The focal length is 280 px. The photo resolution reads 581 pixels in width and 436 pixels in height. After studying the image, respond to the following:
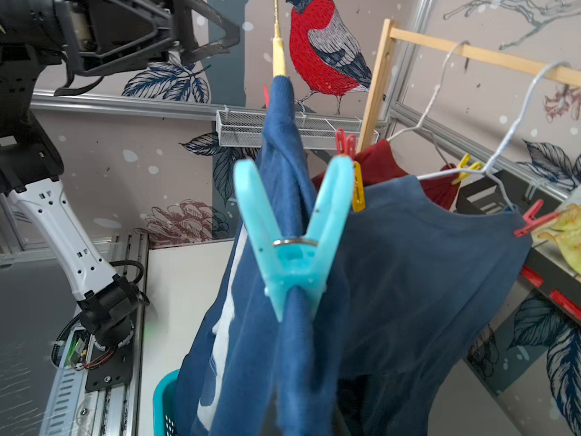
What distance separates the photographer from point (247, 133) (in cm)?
71.4

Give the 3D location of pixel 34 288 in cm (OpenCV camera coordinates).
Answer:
(-58.4, 14.8, 66.2)

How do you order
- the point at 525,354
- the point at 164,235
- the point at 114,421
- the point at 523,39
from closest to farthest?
the point at 114,421
the point at 523,39
the point at 525,354
the point at 164,235

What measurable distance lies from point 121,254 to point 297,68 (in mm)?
662

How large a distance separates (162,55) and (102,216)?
711mm

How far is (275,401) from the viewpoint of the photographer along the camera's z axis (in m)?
0.07

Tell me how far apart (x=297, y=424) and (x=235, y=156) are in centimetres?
79.2

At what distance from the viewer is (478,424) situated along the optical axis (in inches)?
22.69

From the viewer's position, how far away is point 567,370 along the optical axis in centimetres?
54.2

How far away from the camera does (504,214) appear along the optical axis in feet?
1.15

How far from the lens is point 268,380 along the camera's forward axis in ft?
0.39

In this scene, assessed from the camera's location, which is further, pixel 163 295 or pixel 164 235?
pixel 164 235

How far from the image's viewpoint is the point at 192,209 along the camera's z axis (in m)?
0.86

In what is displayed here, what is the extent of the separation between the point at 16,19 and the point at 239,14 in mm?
471

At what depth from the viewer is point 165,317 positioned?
0.66m

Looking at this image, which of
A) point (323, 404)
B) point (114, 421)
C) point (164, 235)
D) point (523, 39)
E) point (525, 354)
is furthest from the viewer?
point (164, 235)

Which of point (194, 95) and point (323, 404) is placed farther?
point (194, 95)

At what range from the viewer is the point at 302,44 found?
2.311ft

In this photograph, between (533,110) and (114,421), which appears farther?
(533,110)

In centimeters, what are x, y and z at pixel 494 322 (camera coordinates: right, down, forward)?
(48.5, 23.1, 66.2)

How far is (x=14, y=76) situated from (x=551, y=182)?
0.83 metres

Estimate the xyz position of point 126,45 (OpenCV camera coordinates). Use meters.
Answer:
(-0.122, -0.120, 0.211)

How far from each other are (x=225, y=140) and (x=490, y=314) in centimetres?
61.6
